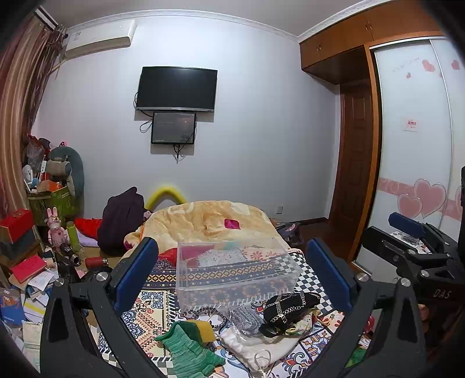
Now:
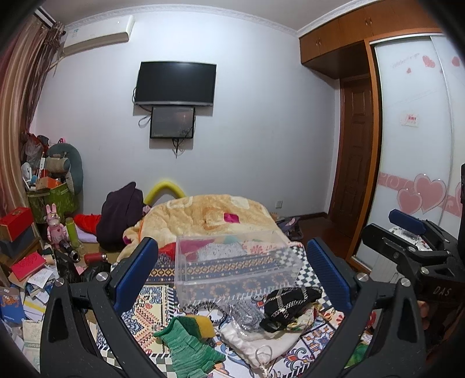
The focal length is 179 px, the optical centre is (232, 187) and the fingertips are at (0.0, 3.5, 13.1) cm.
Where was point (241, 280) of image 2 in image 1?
[241, 286]
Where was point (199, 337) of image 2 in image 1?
[200, 341]
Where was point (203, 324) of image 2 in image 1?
[203, 329]
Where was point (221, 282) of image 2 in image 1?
[221, 288]
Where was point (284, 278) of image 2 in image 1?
[283, 284]
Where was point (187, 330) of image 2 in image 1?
[187, 334]
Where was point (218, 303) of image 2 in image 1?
[218, 309]
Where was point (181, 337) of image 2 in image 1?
[182, 342]
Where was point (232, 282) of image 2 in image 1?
[232, 288]
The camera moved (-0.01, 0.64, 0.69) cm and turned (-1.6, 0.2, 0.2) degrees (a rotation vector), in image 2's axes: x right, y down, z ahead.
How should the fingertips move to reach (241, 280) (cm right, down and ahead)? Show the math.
Match in image 1: (241, 286)
Lens distortion: too large to triangulate
Estimated depth ~ 29.4 cm
Right of the camera ~ 1.5 cm
Down from the camera ~ 16.8 cm
From the fingertips = (right, down, depth) - fingertips = (1.5, 16.8, 29.4) - (0.0, 3.5, 13.1) = (1.5, 13.3, 16.3) cm
Is that point where the fingertips would close? no
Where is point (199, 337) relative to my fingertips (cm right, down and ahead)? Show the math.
Match in image 1: (200, 341)
Lens distortion: too large to triangulate
Estimated depth ~ 19.0 cm
Right of the camera ~ -4.8 cm
Down from the camera ~ 21.9 cm
From the fingertips = (right, down, depth) - fingertips = (-4.8, 21.9, 19.0) - (0.0, 3.5, 13.1) = (-4.8, 18.4, 5.9) cm
Is that point where the fingertips would close? no
